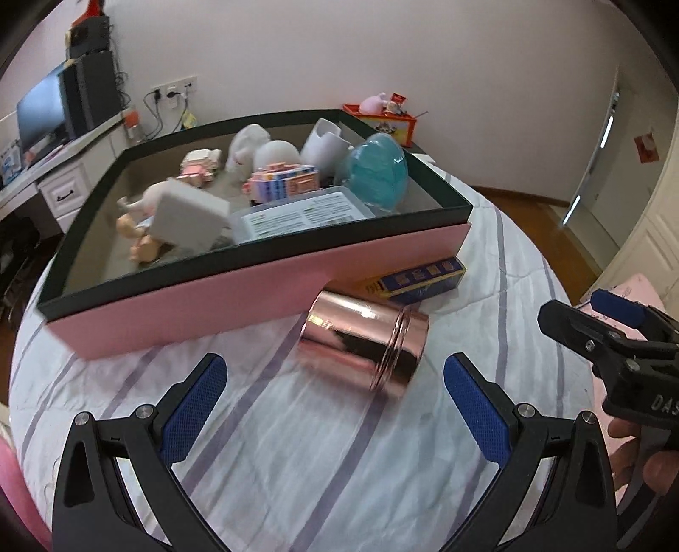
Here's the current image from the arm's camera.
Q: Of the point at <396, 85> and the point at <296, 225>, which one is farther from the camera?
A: the point at <396, 85>
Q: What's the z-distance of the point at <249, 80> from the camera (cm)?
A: 93.4 cm
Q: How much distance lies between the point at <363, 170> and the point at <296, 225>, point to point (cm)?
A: 8.6 cm
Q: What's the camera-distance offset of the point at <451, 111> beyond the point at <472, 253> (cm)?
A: 102.6 cm
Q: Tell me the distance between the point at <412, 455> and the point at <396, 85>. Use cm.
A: 151.4 cm
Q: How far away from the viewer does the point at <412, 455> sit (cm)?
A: 10.2 cm
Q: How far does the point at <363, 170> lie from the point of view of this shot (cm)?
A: 19.7 cm
